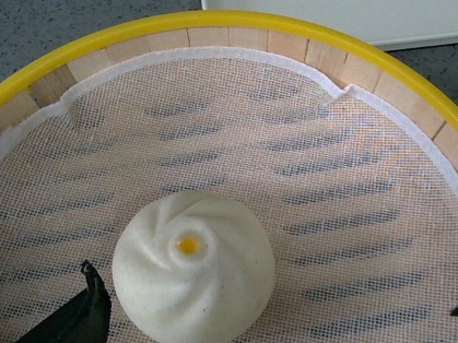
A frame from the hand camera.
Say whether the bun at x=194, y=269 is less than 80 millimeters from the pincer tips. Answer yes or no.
Yes.
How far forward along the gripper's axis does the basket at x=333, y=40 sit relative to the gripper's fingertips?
Around 10.5 centimeters to go.
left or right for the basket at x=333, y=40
From what I can see, right.
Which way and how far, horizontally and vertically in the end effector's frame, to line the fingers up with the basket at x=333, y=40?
Move 2.6 centimeters right and 4.0 centimeters up.
